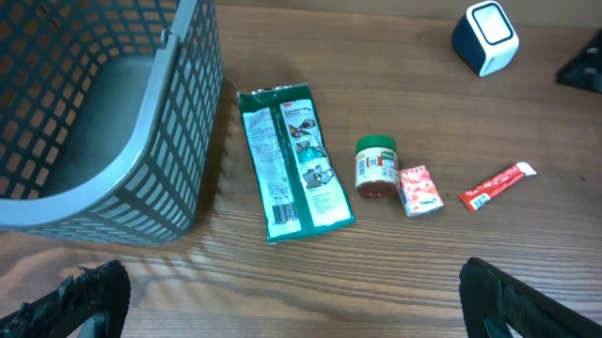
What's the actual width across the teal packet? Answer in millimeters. ~123 mm
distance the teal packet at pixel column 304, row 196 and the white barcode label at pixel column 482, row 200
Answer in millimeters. ~295 mm
